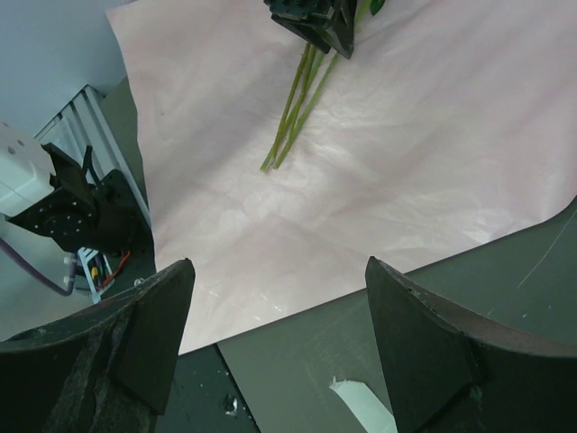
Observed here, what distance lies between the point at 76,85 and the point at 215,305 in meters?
0.482

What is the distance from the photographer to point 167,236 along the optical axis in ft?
1.436

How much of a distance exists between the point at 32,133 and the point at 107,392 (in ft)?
2.330

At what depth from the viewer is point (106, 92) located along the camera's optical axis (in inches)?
25.04

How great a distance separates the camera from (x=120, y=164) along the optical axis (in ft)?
1.697

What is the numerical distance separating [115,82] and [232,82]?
29.6 centimetres

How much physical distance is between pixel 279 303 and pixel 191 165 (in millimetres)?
217

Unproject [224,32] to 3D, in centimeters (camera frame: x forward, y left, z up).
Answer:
(50.2, 9.1, 26.8)

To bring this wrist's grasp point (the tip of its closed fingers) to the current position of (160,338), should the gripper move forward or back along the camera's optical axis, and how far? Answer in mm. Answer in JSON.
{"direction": "back", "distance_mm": 40}

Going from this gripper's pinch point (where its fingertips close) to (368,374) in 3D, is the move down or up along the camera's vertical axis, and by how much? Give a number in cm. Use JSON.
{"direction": "down", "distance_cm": 11.7}

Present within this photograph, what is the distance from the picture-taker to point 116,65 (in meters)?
0.609

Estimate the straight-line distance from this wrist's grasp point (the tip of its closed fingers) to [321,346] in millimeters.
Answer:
212

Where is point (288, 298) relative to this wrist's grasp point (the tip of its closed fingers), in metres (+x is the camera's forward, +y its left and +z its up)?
(0.208, -0.004, -0.059)

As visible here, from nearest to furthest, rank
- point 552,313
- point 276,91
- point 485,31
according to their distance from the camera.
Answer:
point 552,313 → point 485,31 → point 276,91

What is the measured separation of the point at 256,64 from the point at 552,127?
0.337m

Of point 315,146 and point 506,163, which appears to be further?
point 315,146

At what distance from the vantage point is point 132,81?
540 millimetres

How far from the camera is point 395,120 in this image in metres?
0.365

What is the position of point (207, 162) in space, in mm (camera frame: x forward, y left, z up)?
(447, 102, 72)

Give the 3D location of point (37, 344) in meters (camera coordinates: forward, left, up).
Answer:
(0.066, 0.047, -0.024)

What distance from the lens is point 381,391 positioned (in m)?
0.302

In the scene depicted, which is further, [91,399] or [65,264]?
[65,264]

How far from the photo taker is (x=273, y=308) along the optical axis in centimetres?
36.0

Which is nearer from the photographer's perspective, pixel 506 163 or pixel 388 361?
pixel 388 361

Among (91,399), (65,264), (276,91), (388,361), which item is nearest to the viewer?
(91,399)

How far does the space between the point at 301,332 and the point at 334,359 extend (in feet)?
0.130

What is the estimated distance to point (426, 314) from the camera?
0.090m
